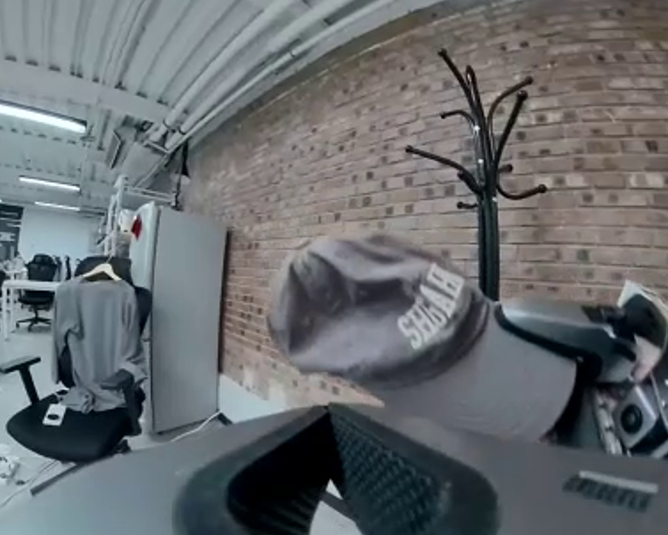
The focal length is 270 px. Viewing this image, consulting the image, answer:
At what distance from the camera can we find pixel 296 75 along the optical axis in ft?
5.469

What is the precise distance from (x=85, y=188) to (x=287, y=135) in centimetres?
431.3

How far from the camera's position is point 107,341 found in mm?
1055

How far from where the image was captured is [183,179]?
5.747 ft

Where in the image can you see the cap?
[381,309]

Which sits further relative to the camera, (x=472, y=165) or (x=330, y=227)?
(x=330, y=227)

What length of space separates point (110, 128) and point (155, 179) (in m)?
1.015

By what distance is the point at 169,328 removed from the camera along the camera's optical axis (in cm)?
157.7

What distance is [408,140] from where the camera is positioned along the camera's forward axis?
1.124 meters

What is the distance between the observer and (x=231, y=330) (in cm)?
188.8

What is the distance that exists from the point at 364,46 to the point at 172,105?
2346mm

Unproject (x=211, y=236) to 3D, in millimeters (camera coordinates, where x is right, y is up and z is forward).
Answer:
(-876, 225, 1812)

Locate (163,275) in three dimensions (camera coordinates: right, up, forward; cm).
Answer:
(-109.3, -4.9, 154.6)

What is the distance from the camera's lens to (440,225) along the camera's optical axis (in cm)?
101.7

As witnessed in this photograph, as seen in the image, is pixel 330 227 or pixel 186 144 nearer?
pixel 330 227

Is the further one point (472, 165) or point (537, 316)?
point (472, 165)

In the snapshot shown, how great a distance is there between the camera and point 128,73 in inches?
72.06

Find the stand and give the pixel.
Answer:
(484, 172)

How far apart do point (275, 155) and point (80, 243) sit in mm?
4385
